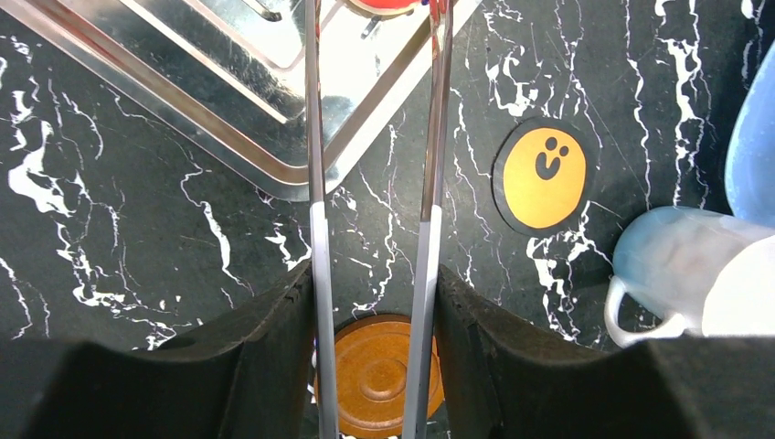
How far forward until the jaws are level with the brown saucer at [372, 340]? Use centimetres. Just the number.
4.1
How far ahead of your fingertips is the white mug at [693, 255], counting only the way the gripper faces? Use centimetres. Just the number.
6.4
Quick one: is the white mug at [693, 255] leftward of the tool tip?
No
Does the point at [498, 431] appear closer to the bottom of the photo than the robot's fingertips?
Yes
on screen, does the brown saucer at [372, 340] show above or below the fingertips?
Below
